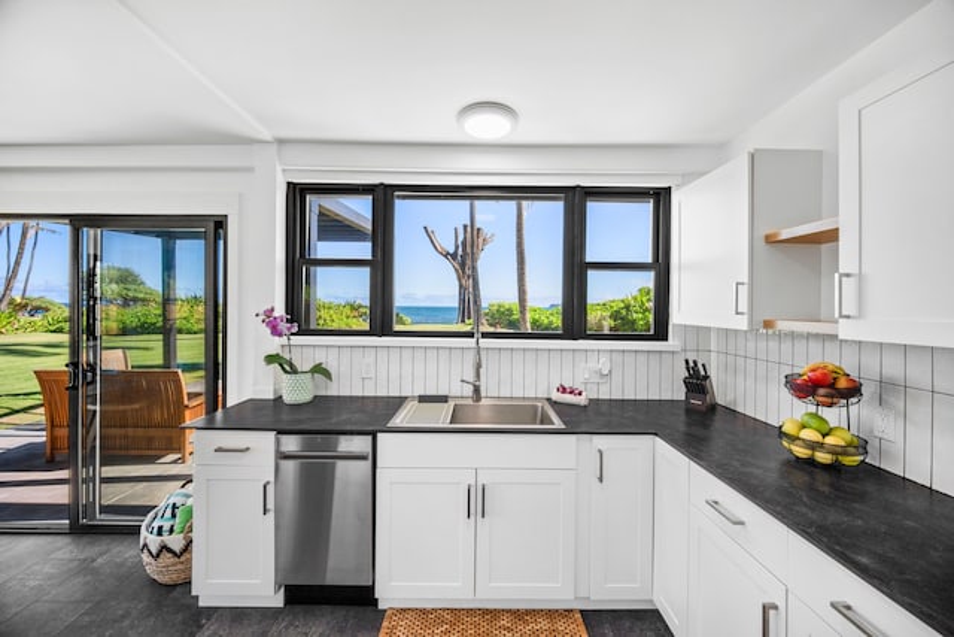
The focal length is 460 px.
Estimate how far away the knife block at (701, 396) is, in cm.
258.4
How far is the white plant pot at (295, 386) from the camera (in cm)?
259.8
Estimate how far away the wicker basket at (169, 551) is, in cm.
233.4
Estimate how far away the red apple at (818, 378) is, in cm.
164.4
